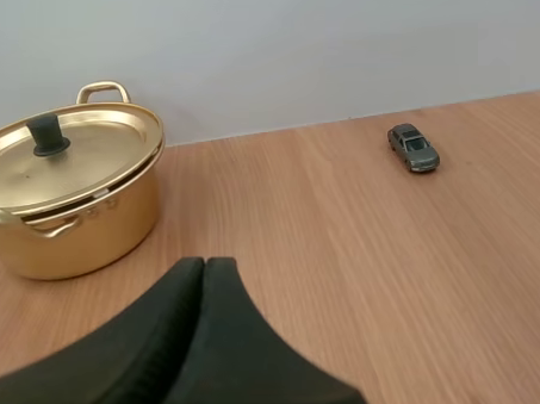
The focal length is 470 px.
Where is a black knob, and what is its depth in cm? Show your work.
Position in the image: (43, 128)
Endpoints: (41, 116), (54, 154)
Apparent size = sqrt((54 - 41)**2 + (154 - 116)**2) = 40 px
Real size ~ 3.0 cm
Distance = focal length * real size / apparent size = 470 * 3.0 / 40 = 35.2 cm
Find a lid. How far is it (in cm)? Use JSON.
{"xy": [56, 157], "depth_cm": 34.3}
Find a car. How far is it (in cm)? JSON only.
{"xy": [420, 157], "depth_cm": 39.3}
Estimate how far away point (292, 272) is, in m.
0.317
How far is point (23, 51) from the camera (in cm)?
44.3
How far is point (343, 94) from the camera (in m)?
0.493
